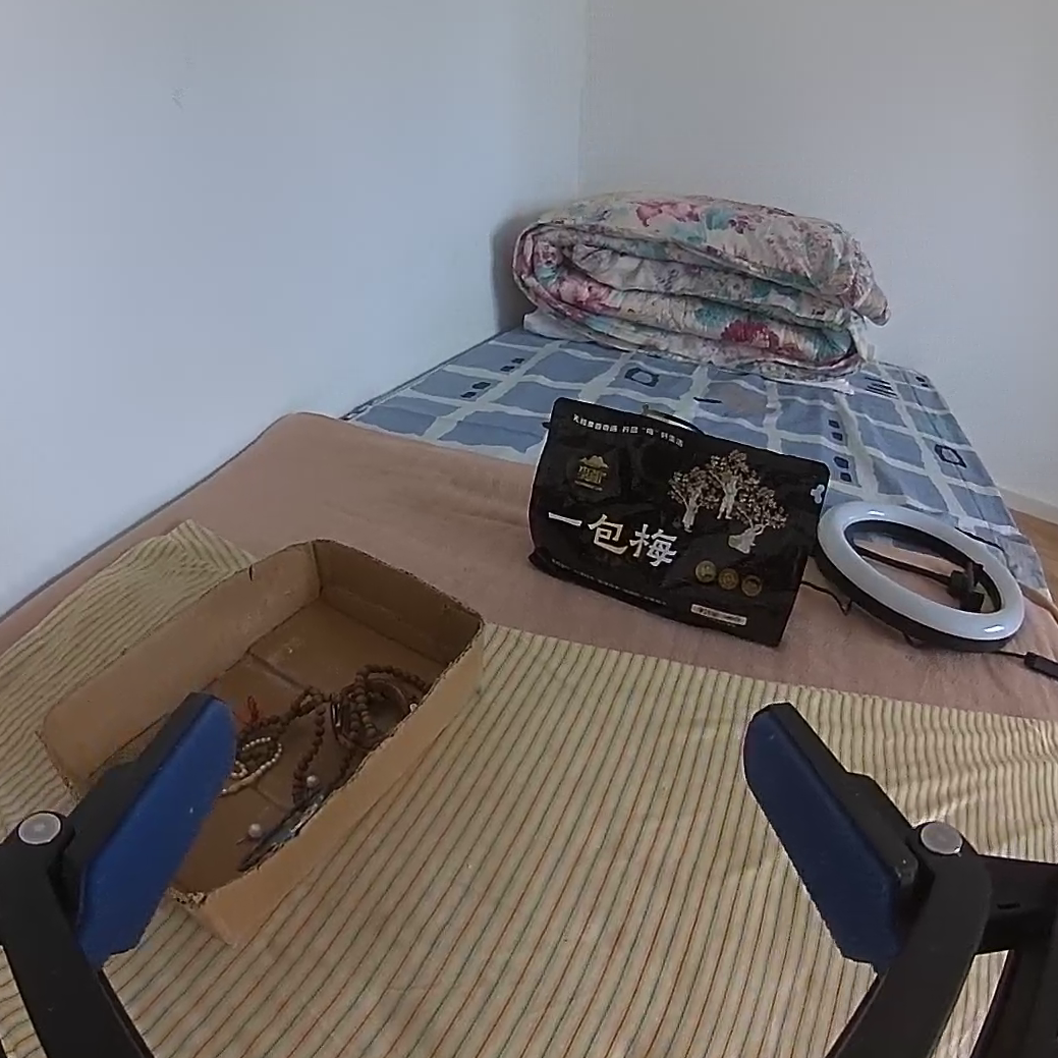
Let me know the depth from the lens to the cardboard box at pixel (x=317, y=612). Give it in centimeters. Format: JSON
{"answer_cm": 47.7}
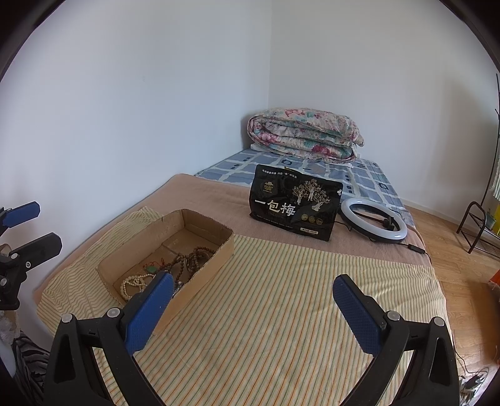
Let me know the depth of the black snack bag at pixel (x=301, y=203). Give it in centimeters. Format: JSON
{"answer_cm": 47.6}
